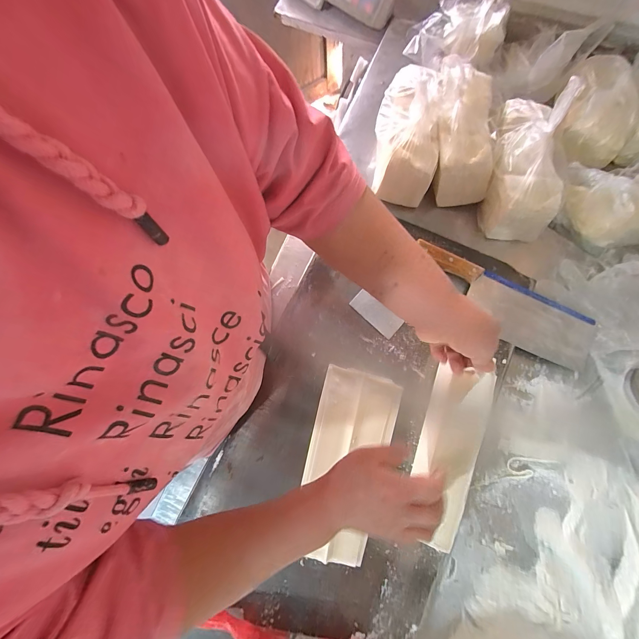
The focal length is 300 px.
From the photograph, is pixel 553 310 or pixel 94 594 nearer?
pixel 94 594

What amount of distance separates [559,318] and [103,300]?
1.969 ft

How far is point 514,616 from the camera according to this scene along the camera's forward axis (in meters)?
0.41

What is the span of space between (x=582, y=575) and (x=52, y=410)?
2.134 feet

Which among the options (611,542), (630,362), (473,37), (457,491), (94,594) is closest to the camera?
(94,594)

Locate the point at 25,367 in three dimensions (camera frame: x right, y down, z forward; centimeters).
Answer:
(-12.3, 2.0, 12.5)

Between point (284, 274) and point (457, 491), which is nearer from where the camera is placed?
point (457, 491)

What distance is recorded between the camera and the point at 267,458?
1.463 feet

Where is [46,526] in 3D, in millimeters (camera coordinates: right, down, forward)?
(-140, 106, 153)

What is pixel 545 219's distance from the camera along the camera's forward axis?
0.47m

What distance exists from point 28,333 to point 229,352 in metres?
0.12

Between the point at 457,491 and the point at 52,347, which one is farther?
the point at 457,491

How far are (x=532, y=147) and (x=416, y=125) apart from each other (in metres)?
0.17

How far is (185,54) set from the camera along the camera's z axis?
148 mm

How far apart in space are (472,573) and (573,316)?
424mm

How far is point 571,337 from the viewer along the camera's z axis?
48.3cm

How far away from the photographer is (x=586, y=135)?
51.5cm

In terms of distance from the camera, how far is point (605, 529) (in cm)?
43.1

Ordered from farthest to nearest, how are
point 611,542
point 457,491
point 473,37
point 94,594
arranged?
point 473,37, point 611,542, point 457,491, point 94,594

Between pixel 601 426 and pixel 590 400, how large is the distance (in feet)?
0.13

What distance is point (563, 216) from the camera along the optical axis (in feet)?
1.71

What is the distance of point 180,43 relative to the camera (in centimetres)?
14.3

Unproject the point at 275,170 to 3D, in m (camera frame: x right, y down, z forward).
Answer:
(-0.034, -0.114, 0.229)
